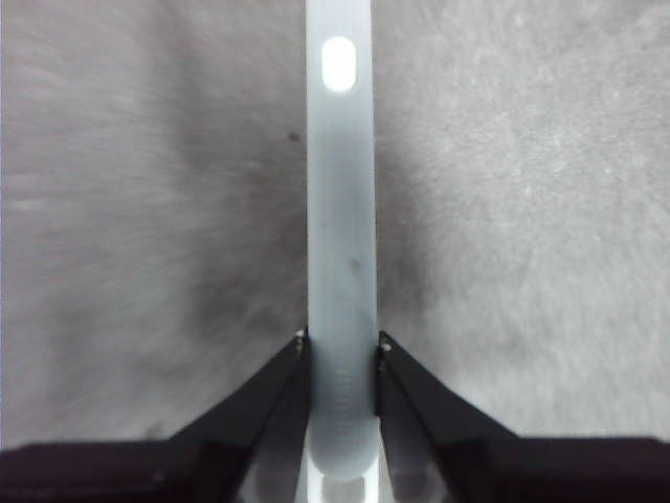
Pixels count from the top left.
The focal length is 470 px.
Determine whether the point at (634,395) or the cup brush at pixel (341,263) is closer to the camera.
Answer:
cup brush at pixel (341,263)
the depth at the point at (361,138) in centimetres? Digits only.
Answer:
11.9
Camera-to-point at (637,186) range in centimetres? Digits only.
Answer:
21.1
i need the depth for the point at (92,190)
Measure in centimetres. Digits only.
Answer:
18.0
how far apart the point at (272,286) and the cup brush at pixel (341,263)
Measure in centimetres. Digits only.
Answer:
6.9
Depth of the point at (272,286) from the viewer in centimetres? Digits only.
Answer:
18.0
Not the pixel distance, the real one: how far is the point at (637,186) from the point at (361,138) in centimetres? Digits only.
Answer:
15.5
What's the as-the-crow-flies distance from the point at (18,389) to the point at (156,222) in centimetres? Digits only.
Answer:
7.2
